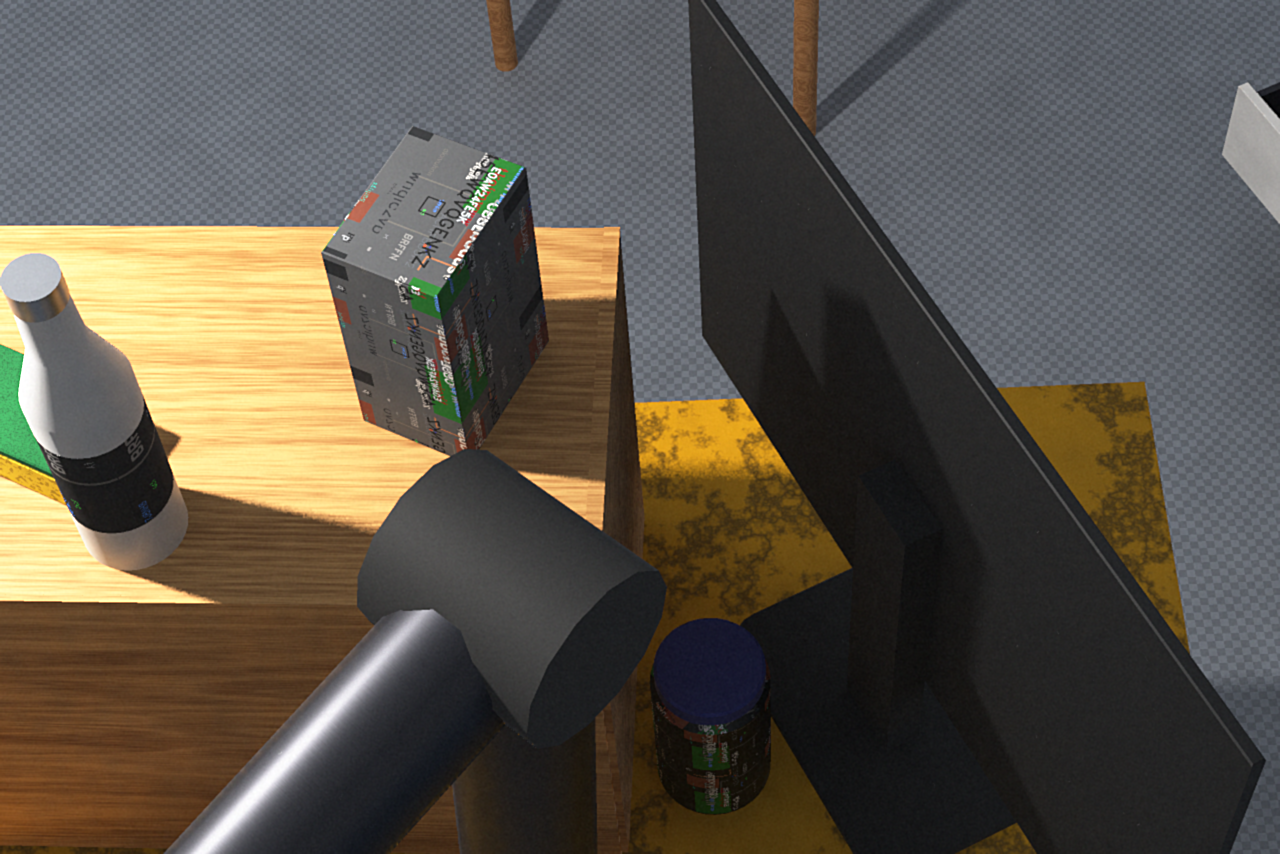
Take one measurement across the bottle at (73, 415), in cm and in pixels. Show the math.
Actual size ≈ 5.8 cm
Edges: (33, 431), (140, 389)
Apparent size = √((140 - 33)² + (431 - 389)²) = 115 px
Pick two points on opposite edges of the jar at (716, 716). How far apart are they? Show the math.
Actual size ≈ 7.5 cm
Edges: (653, 716), (770, 716)
Apparent size = 770 - 653 = 117 px
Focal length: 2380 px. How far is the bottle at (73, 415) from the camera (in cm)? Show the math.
Depth = focal length · actual size / apparent size = 2380 · 5.8 / 115 = 120.0 cm
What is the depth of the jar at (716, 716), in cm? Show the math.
Depth = focal length · actual size / apparent size = 2380 · 7.5 / 117 = 152.6 cm
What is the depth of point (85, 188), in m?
2.835
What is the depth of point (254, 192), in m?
2.819
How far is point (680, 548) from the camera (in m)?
1.720
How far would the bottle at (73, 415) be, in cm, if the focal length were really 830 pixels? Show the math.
Depth = focal length · actual size / apparent size = 830 · 5.8 / 115 = 41.9 cm
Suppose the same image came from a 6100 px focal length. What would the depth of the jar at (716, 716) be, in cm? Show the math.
Depth = focal length · actual size / apparent size = 6100 · 7.5 / 117 = 391.0 cm
